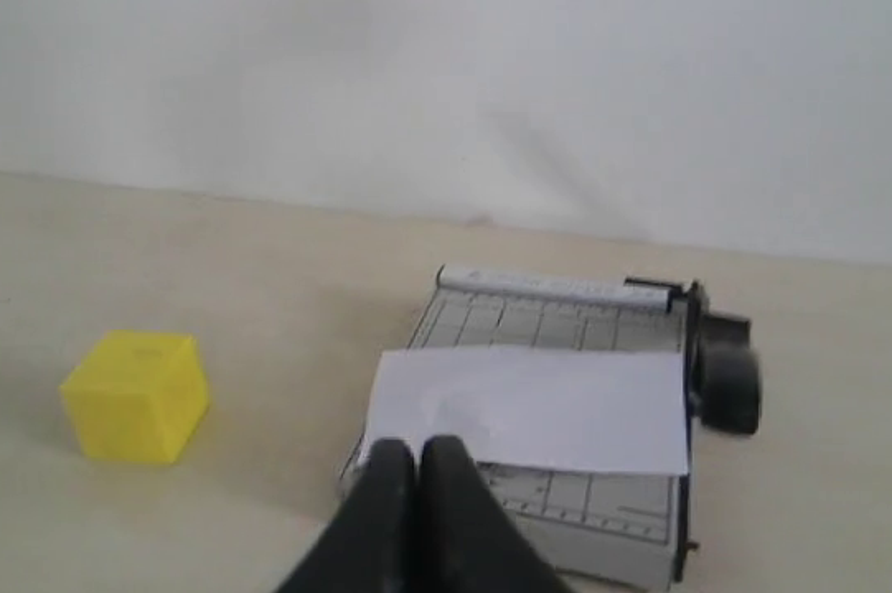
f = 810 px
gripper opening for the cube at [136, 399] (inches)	3.6
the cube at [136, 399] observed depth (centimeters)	48.8
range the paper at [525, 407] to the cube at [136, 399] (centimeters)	23.2
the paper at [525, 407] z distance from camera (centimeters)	48.1
